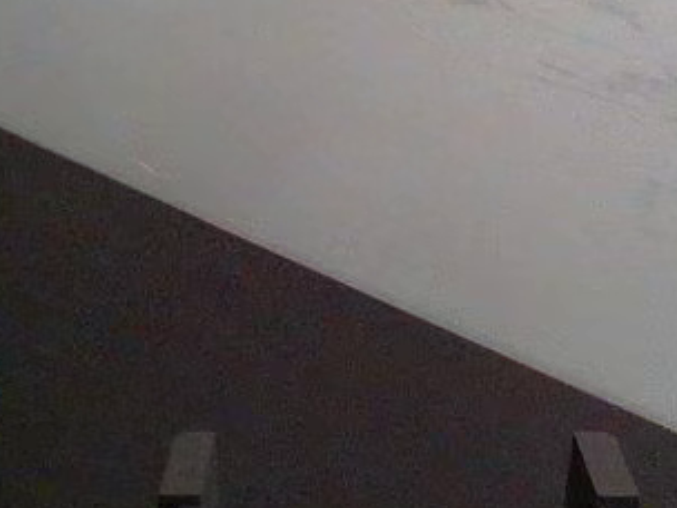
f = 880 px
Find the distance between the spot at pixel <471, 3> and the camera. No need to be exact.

39 cm

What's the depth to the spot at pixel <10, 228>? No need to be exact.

43 cm

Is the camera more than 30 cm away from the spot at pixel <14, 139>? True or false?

true

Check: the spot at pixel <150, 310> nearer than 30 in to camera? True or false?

true

